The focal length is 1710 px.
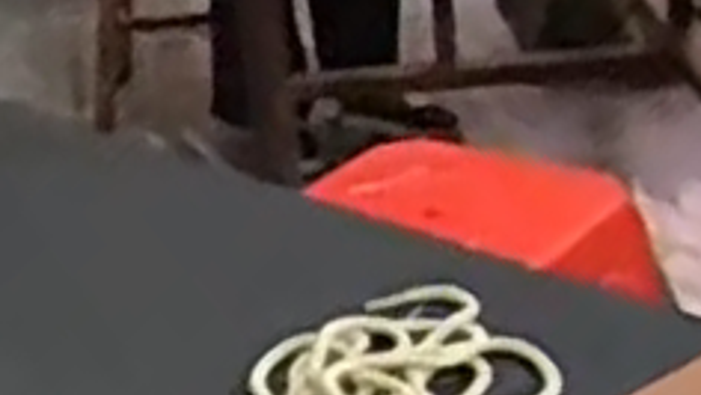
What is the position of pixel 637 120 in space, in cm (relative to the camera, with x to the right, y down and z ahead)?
(48.7, -13.2, 294.4)

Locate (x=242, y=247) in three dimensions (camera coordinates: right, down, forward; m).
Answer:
(-0.057, 0.026, 0.898)

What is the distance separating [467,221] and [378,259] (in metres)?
0.698

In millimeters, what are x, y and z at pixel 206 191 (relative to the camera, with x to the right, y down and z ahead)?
(-78, -3, 925)

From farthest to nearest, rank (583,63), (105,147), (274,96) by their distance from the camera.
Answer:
(583,63)
(274,96)
(105,147)

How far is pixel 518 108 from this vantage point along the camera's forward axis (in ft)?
9.509

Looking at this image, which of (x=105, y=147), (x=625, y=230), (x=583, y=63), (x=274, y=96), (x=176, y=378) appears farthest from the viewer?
(x=583, y=63)

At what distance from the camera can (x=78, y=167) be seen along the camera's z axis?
0.944 m

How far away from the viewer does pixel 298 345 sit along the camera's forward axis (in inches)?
30.32

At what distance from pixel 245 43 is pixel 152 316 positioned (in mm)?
1797

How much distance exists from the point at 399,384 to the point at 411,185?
0.839m

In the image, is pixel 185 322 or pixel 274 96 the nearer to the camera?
pixel 185 322

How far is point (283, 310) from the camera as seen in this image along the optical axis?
874mm

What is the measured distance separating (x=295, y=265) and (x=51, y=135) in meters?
0.189

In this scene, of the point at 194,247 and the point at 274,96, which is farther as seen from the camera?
the point at 274,96

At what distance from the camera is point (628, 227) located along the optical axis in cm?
156.4

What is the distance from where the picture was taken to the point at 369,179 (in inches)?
61.79

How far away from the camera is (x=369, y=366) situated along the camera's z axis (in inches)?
29.05

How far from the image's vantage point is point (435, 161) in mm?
1563

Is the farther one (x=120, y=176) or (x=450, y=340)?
(x=120, y=176)

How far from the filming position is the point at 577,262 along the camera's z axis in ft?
5.084

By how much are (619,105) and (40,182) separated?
2.090m
